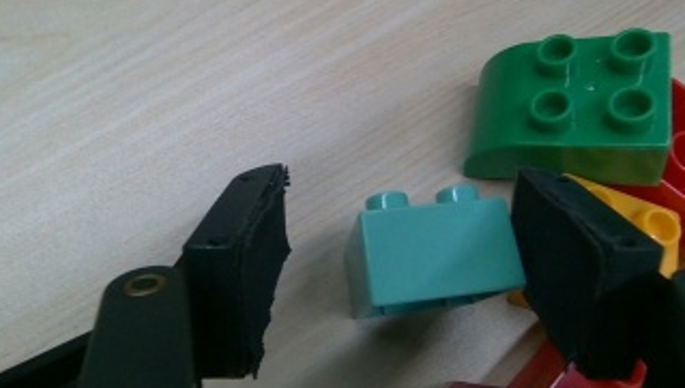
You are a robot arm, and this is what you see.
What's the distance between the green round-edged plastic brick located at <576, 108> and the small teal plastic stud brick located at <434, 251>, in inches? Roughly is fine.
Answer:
2 inches
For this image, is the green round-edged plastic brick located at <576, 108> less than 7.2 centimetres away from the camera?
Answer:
no
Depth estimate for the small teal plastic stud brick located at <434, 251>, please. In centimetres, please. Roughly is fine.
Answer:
8 centimetres
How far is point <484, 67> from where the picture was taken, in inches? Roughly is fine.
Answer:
5 inches
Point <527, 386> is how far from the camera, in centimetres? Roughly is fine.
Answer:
11 centimetres
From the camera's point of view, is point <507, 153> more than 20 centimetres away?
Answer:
no
